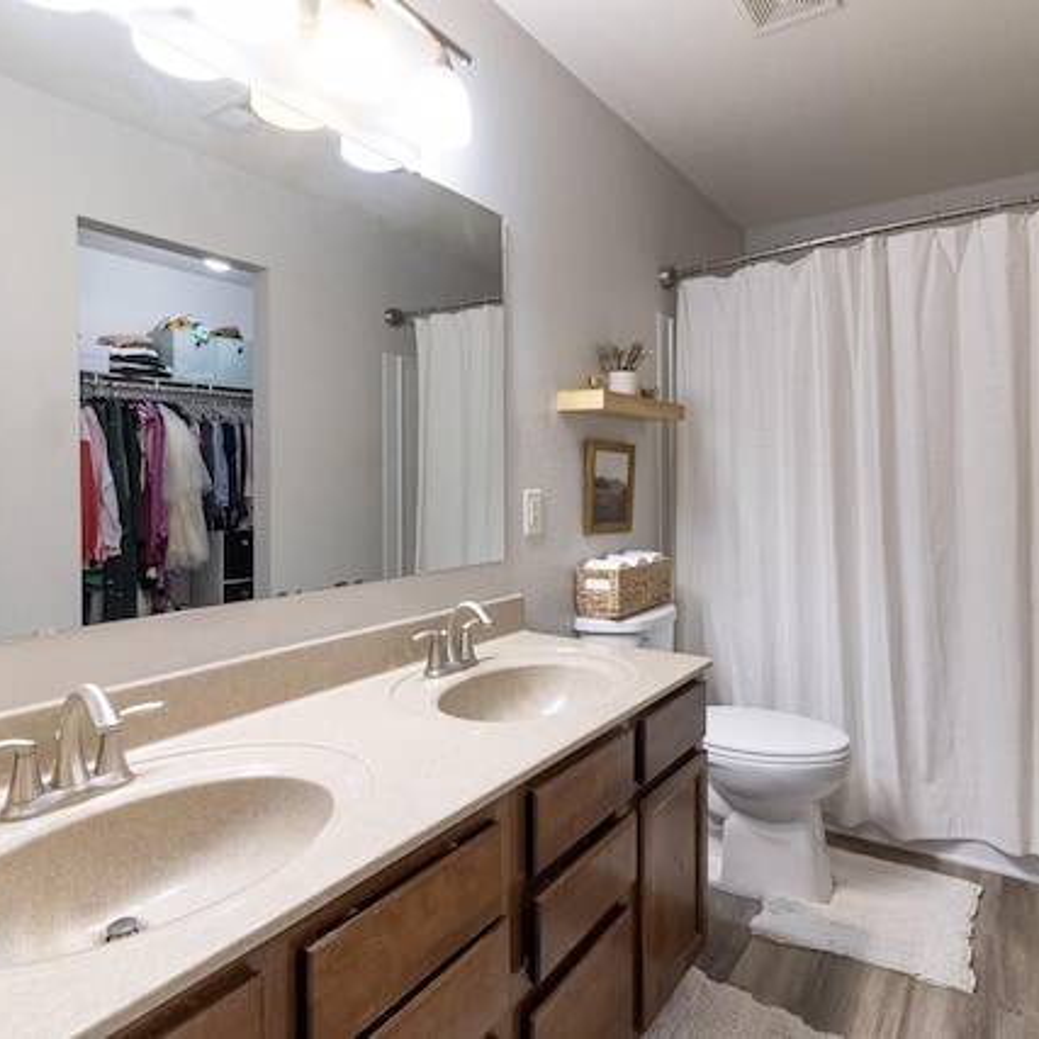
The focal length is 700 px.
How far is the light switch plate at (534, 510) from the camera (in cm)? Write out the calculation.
Opposite edges: (532, 488), (532, 537)
True span ≈ 13.5 cm
Span in pixels = 537 - 488 = 49 px
Distance = focal length · true span / span in pixels = 700 · 13.5 / 49 = 192.9 cm
